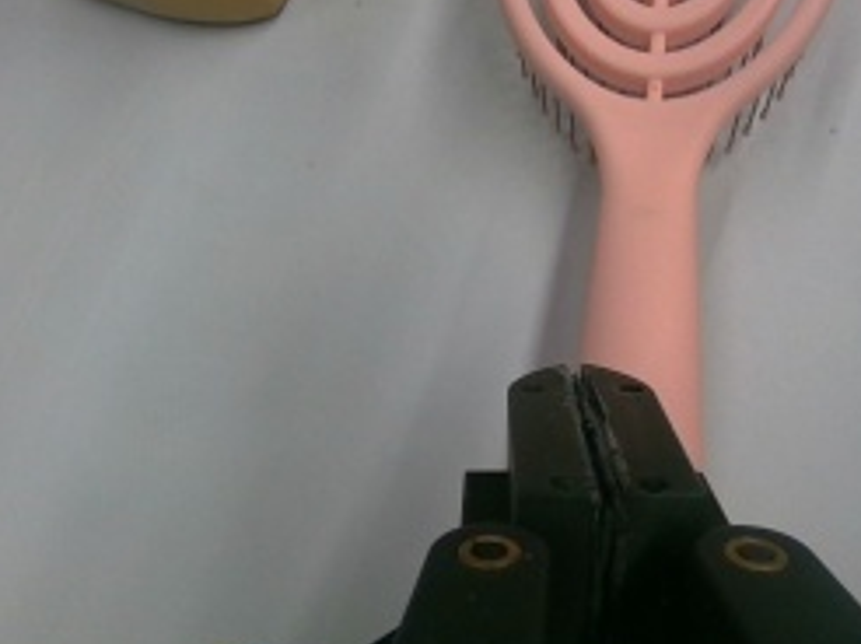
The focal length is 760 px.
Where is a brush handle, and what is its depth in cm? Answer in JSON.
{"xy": [645, 313], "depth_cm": 15.0}
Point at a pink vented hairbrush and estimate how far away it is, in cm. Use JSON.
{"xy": [659, 40], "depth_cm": 16.2}
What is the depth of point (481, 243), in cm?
18.4
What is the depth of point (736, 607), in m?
0.065
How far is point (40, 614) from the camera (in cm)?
17.1
